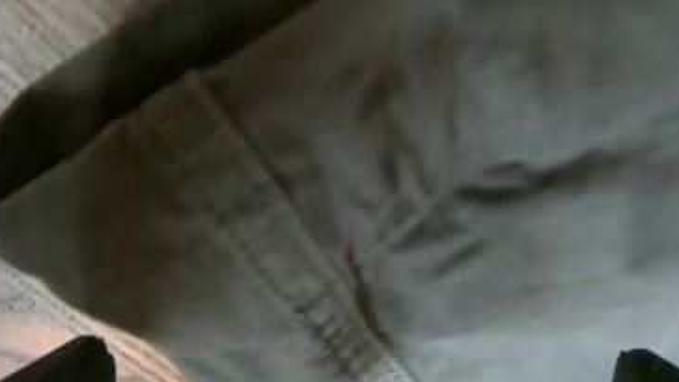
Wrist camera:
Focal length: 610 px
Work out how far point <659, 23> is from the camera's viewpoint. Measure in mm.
Somewhere near 99mm.
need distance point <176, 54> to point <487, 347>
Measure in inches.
They're about 3.7in apart.
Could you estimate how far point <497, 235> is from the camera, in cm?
12.3cm.
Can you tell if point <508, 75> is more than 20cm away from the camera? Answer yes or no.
no
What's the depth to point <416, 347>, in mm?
Its depth is about 141mm.
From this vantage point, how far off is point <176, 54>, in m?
The camera is 0.108m from point <176, 54>.
